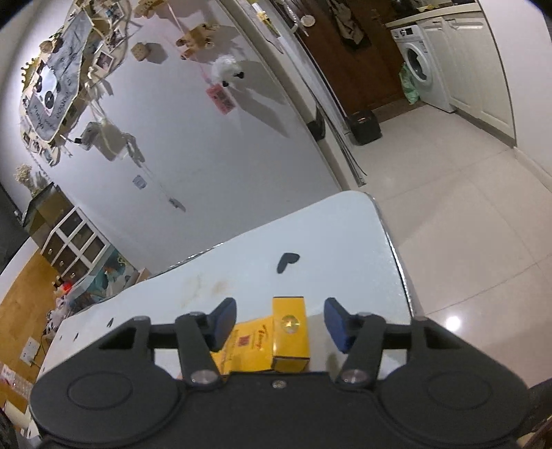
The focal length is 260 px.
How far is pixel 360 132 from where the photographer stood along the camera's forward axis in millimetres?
2025

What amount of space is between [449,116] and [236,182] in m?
1.979

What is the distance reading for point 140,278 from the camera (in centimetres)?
123.7

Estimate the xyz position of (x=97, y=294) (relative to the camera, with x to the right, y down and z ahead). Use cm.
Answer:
(-91.4, 27.3, 101.4)

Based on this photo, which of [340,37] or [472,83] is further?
[340,37]

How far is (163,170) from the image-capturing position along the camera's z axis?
0.883 m

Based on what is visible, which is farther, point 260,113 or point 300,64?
point 300,64

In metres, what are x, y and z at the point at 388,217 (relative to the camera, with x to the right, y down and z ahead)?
(0.583, -0.122, 1.320)

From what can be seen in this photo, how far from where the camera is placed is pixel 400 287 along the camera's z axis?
170mm

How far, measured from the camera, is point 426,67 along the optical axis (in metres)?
1.541

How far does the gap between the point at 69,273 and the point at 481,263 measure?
1.967 meters

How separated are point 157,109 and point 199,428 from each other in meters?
0.933

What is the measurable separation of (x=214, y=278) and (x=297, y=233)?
0.123 meters

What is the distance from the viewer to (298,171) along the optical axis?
0.858 m

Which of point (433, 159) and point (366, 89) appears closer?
point (433, 159)

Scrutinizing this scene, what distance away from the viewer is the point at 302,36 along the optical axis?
6.514ft

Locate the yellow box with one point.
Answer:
(272,340)

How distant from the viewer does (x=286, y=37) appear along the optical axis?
1.844 meters
